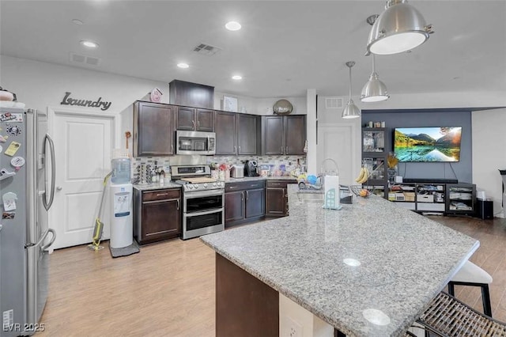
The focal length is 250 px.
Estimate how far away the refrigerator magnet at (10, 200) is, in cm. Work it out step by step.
Edge pixels: (9, 191), (9, 211)
True size ≈ 14.3 cm
Size in the image = 211 - 191 = 20 px
Distance = focal length * true size / size in the image = 250 * 14.3 / 20 = 178.8 cm
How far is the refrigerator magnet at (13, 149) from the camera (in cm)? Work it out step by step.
Edge pixels: (17, 142), (8, 156)
True size ≈ 12.1 cm
Size in the image = sqrt((17 - 8)^2 + (156 - 142)^2) = 17 px
Distance = focal length * true size / size in the image = 250 * 12.1 / 17 = 177.9 cm
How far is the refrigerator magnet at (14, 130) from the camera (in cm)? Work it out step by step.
Edge pixels: (5, 130), (21, 130)
True size ≈ 11.8 cm
Size in the image = 21 - 5 = 16 px
Distance = focal length * true size / size in the image = 250 * 11.8 / 16 = 184.4 cm
